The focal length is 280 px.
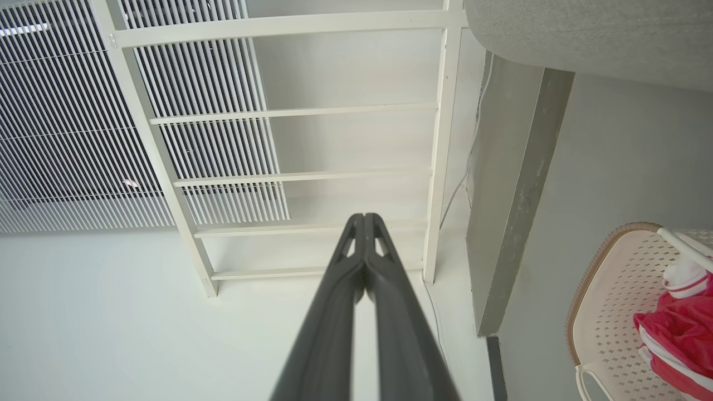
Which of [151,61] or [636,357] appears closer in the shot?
[636,357]

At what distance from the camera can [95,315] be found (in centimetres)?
101.3

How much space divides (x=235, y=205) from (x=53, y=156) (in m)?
0.72

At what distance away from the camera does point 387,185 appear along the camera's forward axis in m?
1.11

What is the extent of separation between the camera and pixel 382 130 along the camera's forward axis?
3.312 feet

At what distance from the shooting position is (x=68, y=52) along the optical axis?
0.77 metres

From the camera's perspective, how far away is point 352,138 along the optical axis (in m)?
1.02

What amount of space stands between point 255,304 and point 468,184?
93.1cm

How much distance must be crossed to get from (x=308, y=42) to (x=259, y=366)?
112.9cm

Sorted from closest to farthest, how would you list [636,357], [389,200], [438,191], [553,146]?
[636,357], [553,146], [438,191], [389,200]

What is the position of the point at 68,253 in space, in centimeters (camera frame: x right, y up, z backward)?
(-120.8, -23.3, -108.1)

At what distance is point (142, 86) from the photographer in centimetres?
72.8

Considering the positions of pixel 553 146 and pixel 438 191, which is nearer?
pixel 553 146

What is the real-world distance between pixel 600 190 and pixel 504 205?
258mm

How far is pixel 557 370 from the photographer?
680 millimetres

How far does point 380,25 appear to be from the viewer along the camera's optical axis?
2.184 ft

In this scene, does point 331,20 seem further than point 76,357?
No

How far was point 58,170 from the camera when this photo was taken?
0.98 meters

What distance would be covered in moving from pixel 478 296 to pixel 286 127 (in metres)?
0.93

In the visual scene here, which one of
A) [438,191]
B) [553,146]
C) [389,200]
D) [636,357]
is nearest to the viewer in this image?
[636,357]

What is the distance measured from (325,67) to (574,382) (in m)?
1.11

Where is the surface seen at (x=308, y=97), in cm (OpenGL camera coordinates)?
(-16.9, 35.3, -95.1)

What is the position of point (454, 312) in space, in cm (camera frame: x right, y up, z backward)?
(36.8, -43.3, -102.7)
